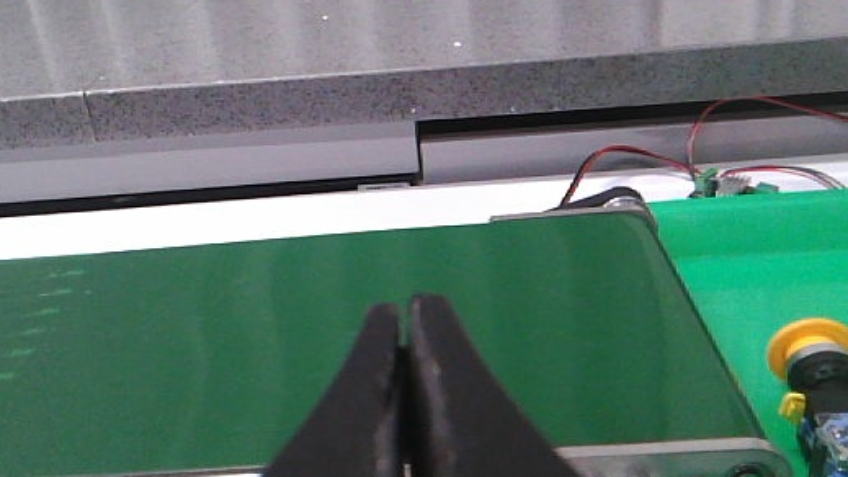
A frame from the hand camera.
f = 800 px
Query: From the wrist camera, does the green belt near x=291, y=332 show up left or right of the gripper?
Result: left
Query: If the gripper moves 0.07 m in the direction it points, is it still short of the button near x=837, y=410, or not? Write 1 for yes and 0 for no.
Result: 1
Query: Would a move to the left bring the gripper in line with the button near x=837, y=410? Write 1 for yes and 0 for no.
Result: 0
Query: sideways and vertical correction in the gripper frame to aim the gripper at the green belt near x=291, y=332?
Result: left: 4.9 cm, then down: 11.7 cm
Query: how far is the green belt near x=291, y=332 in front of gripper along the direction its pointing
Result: 18.3 cm
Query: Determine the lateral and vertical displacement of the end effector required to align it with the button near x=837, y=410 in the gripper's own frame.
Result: right: 16.6 cm, then down: 13.9 cm
